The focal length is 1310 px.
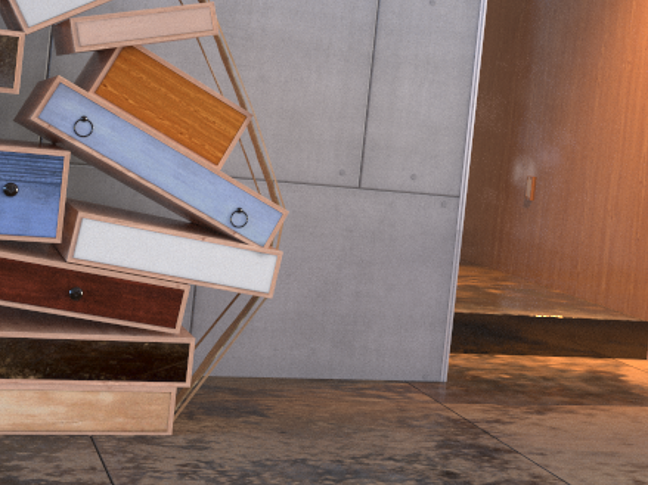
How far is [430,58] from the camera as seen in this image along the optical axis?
4.35 m

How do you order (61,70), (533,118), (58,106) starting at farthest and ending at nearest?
(533,118), (61,70), (58,106)

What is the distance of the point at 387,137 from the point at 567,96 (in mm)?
2074

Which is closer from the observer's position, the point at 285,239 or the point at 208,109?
the point at 208,109

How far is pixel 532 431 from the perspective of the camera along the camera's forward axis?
3836 millimetres

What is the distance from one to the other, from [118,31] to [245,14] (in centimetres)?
93

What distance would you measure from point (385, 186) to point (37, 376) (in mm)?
1425

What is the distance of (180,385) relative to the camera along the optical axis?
11.4 ft

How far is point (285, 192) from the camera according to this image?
14.0ft

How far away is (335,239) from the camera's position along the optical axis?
14.2ft

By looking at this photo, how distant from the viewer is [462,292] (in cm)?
571

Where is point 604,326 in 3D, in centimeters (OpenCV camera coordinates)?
(114, 35, 526)

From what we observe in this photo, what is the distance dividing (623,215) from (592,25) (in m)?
0.98

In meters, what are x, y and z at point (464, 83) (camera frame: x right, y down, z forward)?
(0.47, -0.54, 4.39)

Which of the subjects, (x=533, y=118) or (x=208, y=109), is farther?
(x=533, y=118)

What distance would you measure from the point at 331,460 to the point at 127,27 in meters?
1.19

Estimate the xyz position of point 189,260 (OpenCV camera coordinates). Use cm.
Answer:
(-34, 4, 346)

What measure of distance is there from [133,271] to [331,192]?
1.04 metres

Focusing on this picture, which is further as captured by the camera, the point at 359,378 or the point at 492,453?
the point at 359,378

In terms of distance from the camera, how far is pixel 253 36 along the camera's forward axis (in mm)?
4181

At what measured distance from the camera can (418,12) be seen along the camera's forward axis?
432cm

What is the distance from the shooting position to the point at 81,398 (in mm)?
3399

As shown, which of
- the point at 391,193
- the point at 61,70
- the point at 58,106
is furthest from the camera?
the point at 391,193
